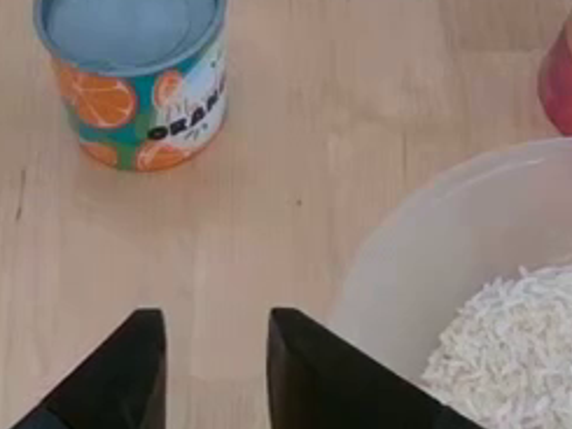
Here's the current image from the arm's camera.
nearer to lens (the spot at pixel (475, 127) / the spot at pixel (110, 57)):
The spot at pixel (110, 57).
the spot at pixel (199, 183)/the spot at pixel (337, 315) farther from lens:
The spot at pixel (199, 183).
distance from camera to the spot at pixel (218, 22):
0.244 metres.
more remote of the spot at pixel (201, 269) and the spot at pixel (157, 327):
The spot at pixel (201, 269).
